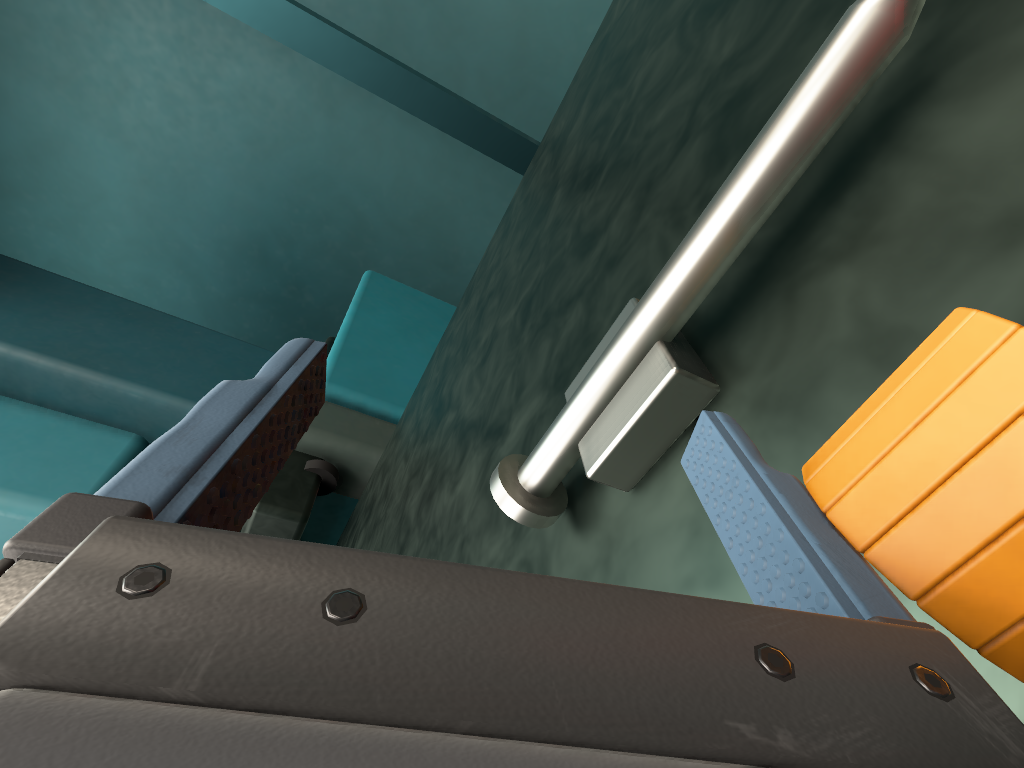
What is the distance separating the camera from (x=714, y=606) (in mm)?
66

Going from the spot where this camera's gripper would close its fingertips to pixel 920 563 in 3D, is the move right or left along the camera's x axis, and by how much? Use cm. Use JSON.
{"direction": "right", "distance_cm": 7.5}

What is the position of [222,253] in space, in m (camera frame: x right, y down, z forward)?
(-1.971, -0.889, 3.467)

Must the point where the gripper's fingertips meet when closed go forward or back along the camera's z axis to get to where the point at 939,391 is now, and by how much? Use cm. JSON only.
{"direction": "back", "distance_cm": 5.3}

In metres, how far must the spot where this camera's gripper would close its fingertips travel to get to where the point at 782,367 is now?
0.135

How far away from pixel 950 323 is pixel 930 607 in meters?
0.058

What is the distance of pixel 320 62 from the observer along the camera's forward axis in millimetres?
2144

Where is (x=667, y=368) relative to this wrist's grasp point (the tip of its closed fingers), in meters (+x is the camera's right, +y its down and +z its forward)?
(0.073, -0.014, 0.091)

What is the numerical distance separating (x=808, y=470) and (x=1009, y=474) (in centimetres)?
4.0

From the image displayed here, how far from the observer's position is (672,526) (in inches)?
9.66

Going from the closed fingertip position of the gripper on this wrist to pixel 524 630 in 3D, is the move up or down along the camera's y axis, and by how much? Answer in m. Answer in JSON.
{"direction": "down", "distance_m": 0.021}

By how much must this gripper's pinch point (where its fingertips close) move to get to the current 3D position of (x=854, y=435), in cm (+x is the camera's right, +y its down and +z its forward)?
(7.6, 0.5, -3.8)

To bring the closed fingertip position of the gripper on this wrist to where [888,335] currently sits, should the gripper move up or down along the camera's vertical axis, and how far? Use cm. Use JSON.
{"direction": "up", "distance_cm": 2.4}

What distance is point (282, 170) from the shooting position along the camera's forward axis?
10.490 feet

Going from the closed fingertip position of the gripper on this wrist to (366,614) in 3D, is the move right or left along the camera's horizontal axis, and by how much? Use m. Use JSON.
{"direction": "left", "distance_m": 0.017}

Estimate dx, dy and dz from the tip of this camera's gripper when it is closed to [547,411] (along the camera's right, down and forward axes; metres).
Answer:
(0.029, 0.017, 0.275)

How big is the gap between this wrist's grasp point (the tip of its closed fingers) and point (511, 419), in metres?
0.347

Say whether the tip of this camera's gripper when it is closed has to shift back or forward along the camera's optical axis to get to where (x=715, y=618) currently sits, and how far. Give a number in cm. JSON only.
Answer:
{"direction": "back", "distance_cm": 8.8}

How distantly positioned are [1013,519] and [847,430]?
0.036m

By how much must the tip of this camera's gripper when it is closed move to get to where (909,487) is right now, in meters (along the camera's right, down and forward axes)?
(0.076, 0.013, -0.054)
